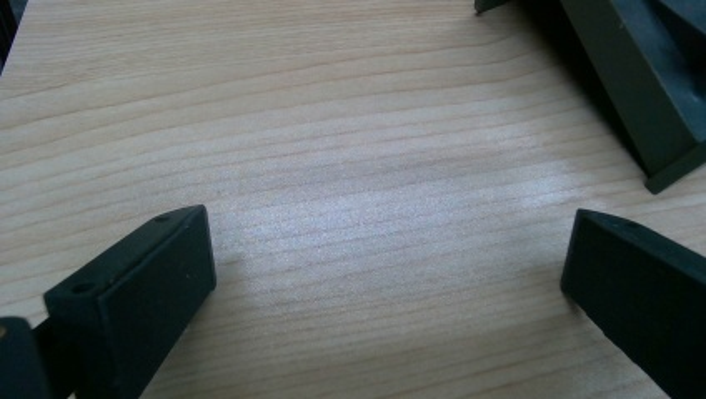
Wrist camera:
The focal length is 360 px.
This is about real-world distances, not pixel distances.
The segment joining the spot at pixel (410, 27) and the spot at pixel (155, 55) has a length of 98mm.
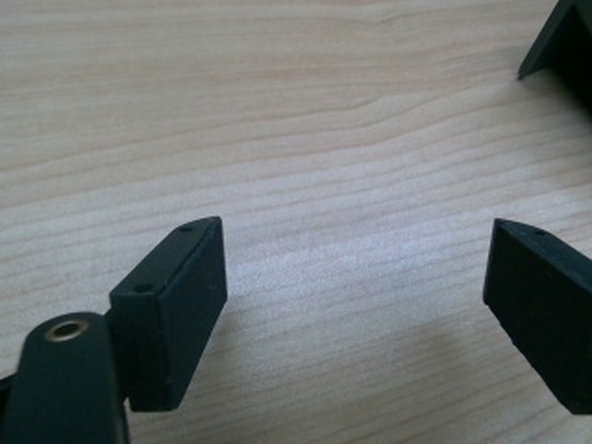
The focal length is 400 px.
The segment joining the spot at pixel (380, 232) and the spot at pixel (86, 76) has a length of 125mm.
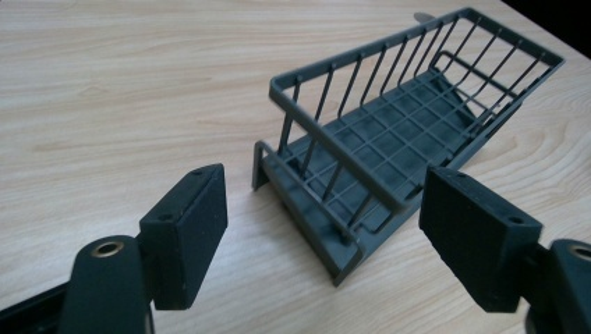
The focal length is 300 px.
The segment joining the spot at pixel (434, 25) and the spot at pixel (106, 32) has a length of 323mm.
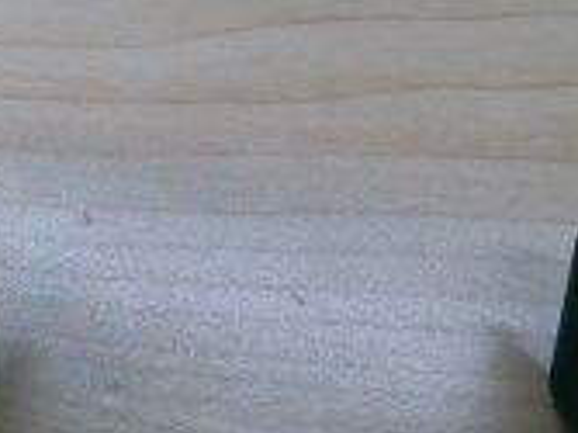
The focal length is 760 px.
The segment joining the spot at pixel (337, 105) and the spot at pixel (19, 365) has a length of 65mm.
